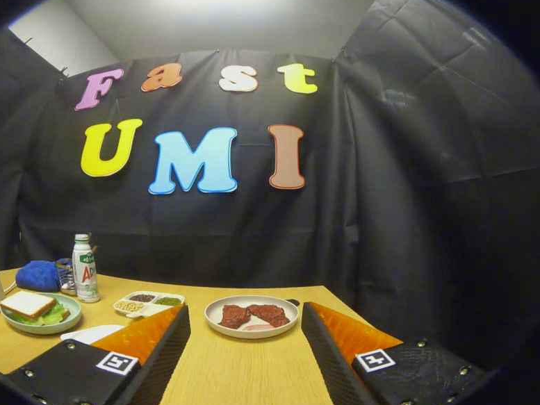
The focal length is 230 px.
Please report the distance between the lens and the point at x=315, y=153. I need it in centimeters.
about 89.2 centimeters
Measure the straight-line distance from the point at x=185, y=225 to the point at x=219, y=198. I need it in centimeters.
about 17.2 centimeters
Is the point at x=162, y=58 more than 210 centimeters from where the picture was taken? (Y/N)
N
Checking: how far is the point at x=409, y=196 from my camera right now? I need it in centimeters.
about 68.2 centimeters
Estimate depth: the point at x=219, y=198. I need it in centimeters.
about 81.6 centimeters
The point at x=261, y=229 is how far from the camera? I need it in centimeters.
about 82.3 centimeters
